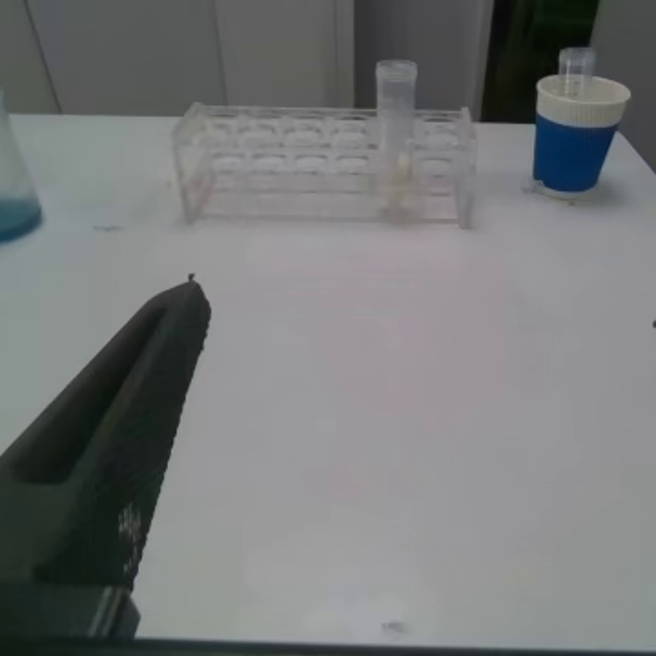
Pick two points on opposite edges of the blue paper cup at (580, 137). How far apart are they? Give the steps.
Real size ≈ 6.3 cm
Edge pixels: (537, 135), (612, 139)
Size in the image = √((612 - 537)² + (139 - 135)²) = 75 px
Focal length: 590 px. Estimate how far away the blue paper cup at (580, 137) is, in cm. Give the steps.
Distance from the camera = focal length × real size / size in the image = 590 × 6.3 / 75 = 49.6 cm
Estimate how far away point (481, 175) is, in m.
0.571
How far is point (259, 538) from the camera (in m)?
0.272
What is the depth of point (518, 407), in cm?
33.7
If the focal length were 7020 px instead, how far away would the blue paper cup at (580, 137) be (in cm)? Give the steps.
Distance from the camera = focal length × real size / size in the image = 7020 × 6.3 / 75 = 589.7 cm
